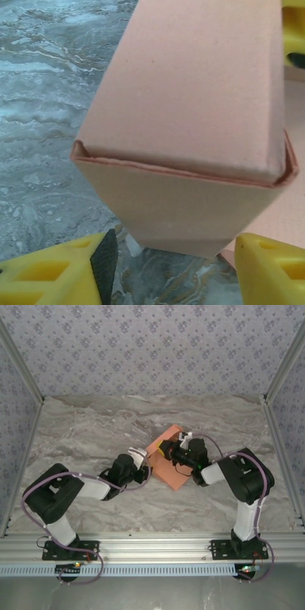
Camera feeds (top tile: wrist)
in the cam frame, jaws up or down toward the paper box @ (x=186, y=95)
up
